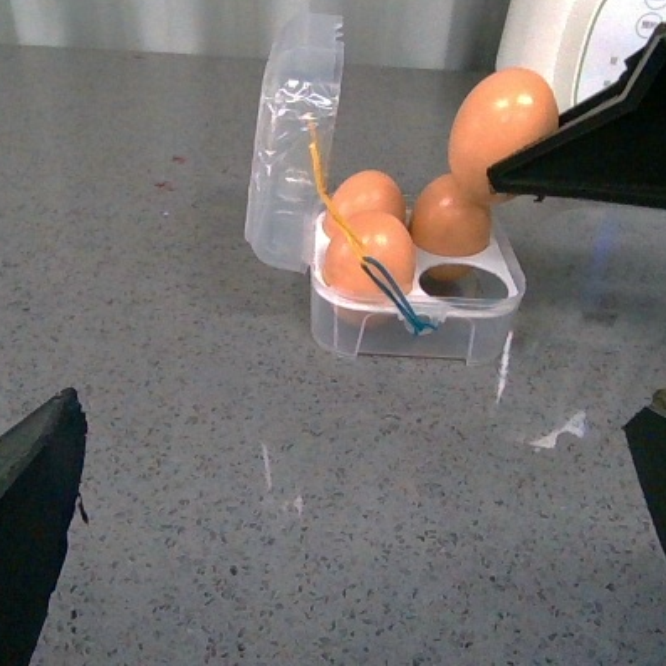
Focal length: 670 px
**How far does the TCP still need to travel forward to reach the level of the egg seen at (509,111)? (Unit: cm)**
I'd say 19.0 centimetres.

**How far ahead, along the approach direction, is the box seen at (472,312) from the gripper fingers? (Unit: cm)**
17.2 centimetres or so.

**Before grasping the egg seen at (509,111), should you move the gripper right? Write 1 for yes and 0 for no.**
1

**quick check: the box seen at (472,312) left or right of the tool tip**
Pretty sure it's right.

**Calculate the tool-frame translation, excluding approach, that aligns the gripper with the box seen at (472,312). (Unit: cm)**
You'd move 6.9 centimetres right and 9.5 centimetres down.

